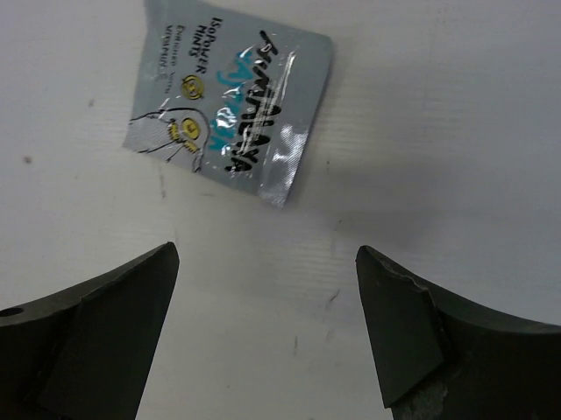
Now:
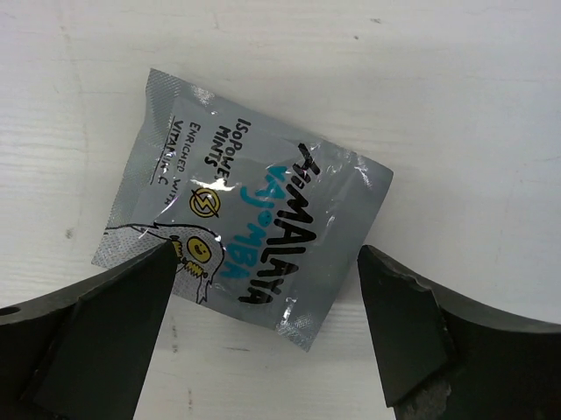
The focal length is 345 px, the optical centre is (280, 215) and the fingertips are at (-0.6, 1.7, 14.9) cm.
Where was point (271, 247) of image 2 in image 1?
[245, 122]
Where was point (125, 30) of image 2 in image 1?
out of view
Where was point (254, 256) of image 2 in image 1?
[233, 130]
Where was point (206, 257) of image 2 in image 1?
[196, 134]
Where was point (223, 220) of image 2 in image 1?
[207, 101]
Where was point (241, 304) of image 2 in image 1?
[227, 173]
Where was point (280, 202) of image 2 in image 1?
[249, 82]
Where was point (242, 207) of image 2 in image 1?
[220, 89]
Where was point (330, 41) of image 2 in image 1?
out of view
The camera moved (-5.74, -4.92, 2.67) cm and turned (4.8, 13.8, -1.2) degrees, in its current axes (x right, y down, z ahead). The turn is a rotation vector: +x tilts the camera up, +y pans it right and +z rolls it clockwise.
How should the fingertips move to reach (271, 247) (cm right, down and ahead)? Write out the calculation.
In image 1: (245, 122)
Lens distortion: small
Corrected for the turn = (245, 122) rotated by (-4.8, -13.8, 1.2) degrees = (161, 147)
Shift in x = 161 - 271 = -110 px
Pixels from centre = 161 - 280 = -119 px
Depth = (focal length × move right - pixels from centre × move ahead) / shift = (345 × (-5.74) - (-119) × 2.67) / (-110) = (-1980.3 - (-317.73)) / (-110) = -1662.57 / (-110) = 15.1 cm
Right of the camera = (x - centre x) × depth / focal length = (271 - 280) × 15.1 / 345 = -0.4 cm
Down from the camera = (y - centre y) × depth / focal length = (247 - 215) × 15.1 / 345 = 1.4 cm
Offset = (right, down, depth) - fingertips = (-0.4, 1.4, 15.1) - (-0.6, 1.7, 14.9) = (0.2, -0.3, 0.2) cm
Would the fingertips close on that exact spot? yes
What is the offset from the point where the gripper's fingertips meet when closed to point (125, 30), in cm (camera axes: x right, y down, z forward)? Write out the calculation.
In image 1: out of view, so can't triangulate
Estimated depth ≈ 14.0 cm
Right of the camera = (x - centre x) × depth / focal length = (125 - 280) × 14.0 / 345 = -6.3 cm
Down from the camera = (y - centre y) × depth / focal length = (30 - 215) × 14.0 / 345 = -7.5 cm
Offset = (right, down, depth) - fingertips = (-6.3, -7.5, 14.0) - (-0.6, 1.7, 14.9) = (-5.7, -9.2, -0.9) cm
Would the fingertips close on that exact spot? no
